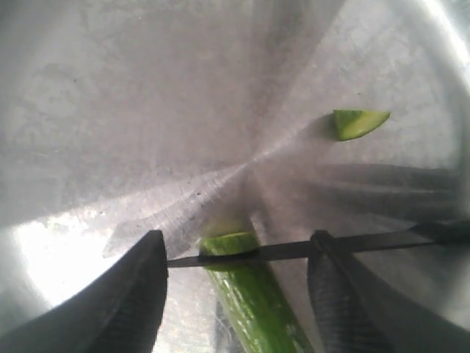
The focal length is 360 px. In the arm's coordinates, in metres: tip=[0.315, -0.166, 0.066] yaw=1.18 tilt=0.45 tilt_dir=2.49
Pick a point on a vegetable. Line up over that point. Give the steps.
Vegetable: at (247, 294)
Where the gripper would land: (228, 242)
Offset right in the picture ≈ 0.007 m
Offset up in the picture ≈ -0.020 m
Picture right, in the arm's axes = (cos(yaw), sin(yaw)) = (cos(1.18), sin(1.18)) = (0.381, 0.925)
Picture up, in the arm's axes = (-sin(yaw), cos(yaw)) = (-0.925, 0.381)
Move = offset right × picture right + offset up × picture up = 0.007 × (0.381, 0.925) + (-0.020) × (-0.925, 0.381) = (0.021, -0.001) m
New position = tip + move = (0.315, -0.166) + (0.021, -0.001) = (0.336, -0.167) m
Length of the move = √(0.021² + (-0.001)²) = 0.021 m
Already lined up (within 0.02 m)? 0.021 ≥ 0.02, so no
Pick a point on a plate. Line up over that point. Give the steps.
Plate: at (147, 111)
Where the gripper would land: (228, 242)
Offset right in the picture ≈ -0.035 m
Offset up in the picture ≈ 0.057 m
Picture right, in the arm's axes = (cos(yaw), sin(yaw)) = (cos(1.18), sin(1.18)) = (0.381, 0.925)
Picture up, in the arm's axes = (-sin(yaw), cos(yaw)) = (-0.925, 0.381)
Move = offset right × picture right + offset up × picture up = -0.035 × (0.381, 0.925) + 0.057 × (-0.925, 0.381) = (-0.066, -0.011) m
New position = tip + move = (0.315, -0.166) + (-0.066, -0.011) = (0.249, -0.177) m
Length of the move = √((-0.066)² + (-0.011)²) = 0.067 m
Already lined up (within 0.02 m)? 0.067 ≥ 0.02, so no
